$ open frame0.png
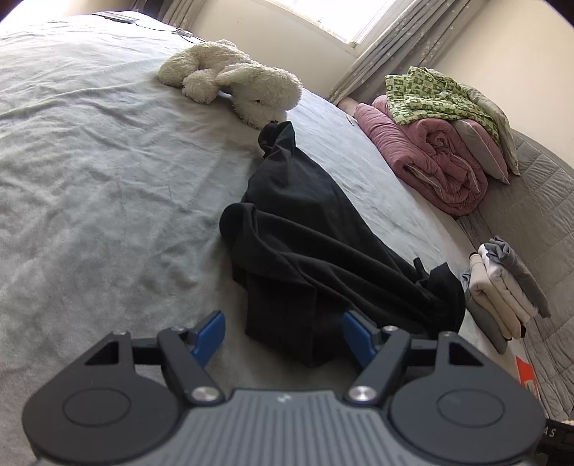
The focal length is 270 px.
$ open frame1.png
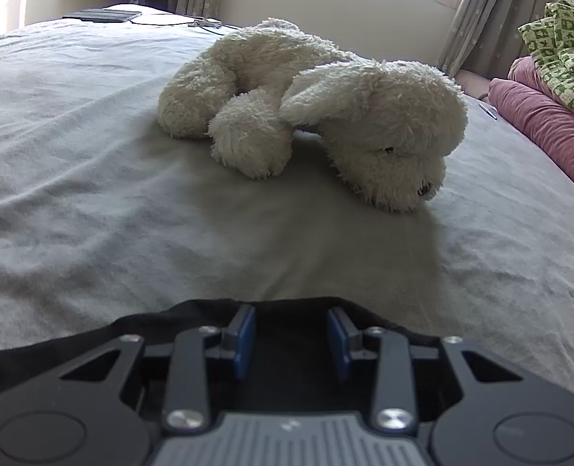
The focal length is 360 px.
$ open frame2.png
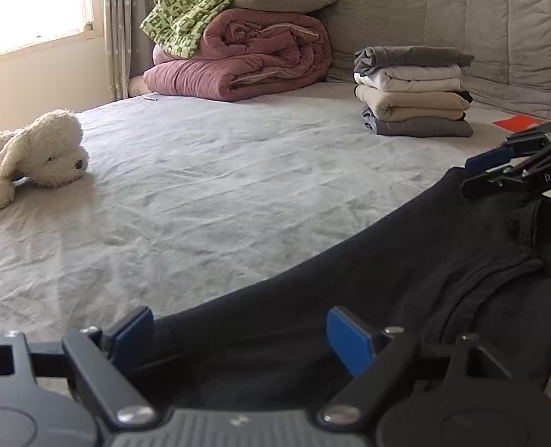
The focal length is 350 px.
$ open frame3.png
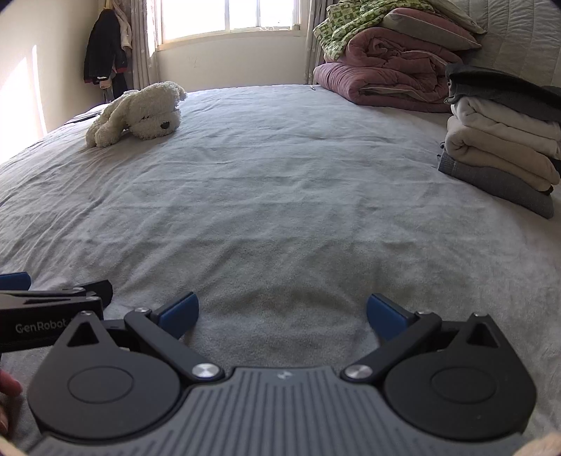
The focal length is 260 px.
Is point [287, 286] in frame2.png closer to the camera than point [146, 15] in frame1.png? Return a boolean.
true
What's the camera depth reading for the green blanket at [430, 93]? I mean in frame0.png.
~91.0 centimeters
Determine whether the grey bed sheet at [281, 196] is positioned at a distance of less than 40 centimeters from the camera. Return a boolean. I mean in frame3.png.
true
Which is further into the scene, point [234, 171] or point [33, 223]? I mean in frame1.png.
point [234, 171]
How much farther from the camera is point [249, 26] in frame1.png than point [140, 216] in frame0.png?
182.5 centimeters
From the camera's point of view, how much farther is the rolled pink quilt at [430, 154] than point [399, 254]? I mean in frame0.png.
~45.0 centimeters
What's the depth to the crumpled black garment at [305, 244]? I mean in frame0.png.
~22.8 centimeters
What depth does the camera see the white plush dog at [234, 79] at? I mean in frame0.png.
~36.8 centimeters
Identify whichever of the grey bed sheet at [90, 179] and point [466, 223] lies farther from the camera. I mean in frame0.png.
point [466, 223]
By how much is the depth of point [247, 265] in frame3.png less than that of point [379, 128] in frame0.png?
84.6 centimeters
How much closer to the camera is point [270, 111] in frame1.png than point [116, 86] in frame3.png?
161.4 centimeters
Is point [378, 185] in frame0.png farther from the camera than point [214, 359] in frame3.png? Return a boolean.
true
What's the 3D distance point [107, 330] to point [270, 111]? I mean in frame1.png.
~19.8 centimeters
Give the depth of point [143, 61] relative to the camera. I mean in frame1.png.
~50.2 centimeters
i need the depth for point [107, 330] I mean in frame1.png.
~13.1 centimeters
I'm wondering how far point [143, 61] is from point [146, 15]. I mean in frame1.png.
~75.8 centimeters
